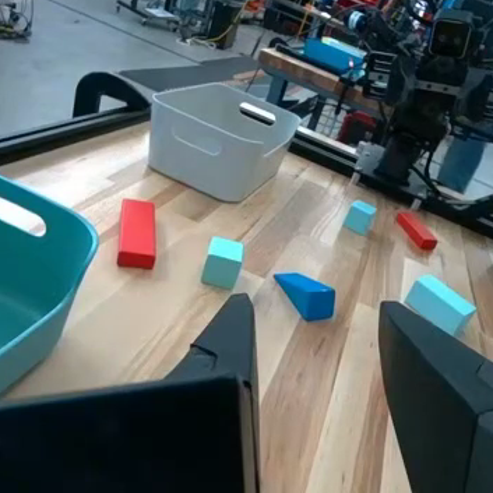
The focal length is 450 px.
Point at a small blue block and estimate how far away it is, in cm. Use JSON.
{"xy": [313, 296], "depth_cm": 39.2}
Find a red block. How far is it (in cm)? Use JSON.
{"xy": [422, 236], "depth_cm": 61.4}
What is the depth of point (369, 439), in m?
0.308
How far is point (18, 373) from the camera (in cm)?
24.1
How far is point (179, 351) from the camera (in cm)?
31.5
